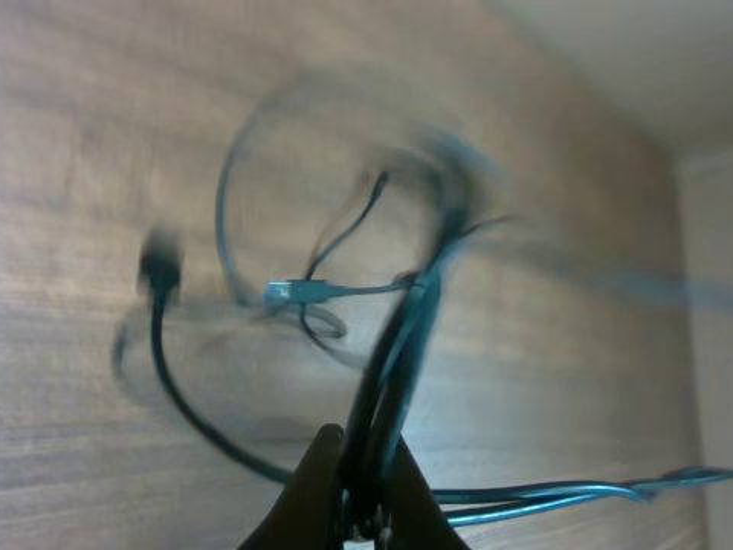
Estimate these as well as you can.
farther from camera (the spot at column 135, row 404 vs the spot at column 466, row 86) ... the spot at column 466, row 86
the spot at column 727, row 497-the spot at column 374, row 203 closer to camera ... the spot at column 374, row 203
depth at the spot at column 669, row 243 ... 33.0 inches
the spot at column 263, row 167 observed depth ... 13.1 inches
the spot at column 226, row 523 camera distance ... 11.2 inches
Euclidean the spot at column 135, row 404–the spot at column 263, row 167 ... 6.6 inches
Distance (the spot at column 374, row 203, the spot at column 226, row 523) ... 9.7 inches
